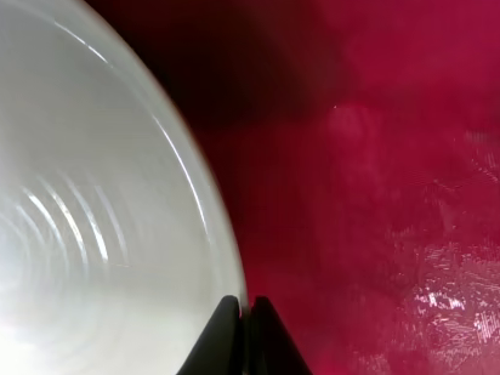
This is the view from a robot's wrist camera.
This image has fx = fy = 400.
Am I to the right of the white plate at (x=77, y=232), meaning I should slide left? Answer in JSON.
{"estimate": true}

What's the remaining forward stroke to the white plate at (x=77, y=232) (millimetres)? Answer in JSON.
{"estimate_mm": 27}

